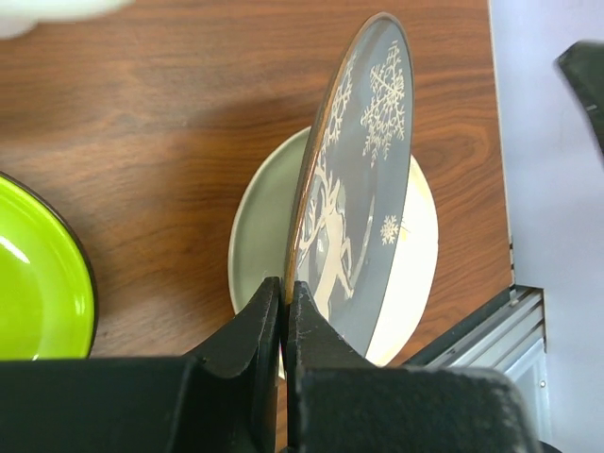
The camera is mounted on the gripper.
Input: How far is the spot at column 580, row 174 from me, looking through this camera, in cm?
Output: about 43.3 centimetres
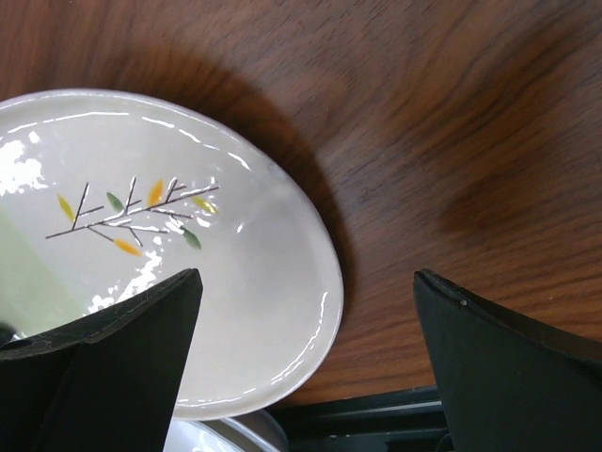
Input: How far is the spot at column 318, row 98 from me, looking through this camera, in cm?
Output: about 14.7 centimetres
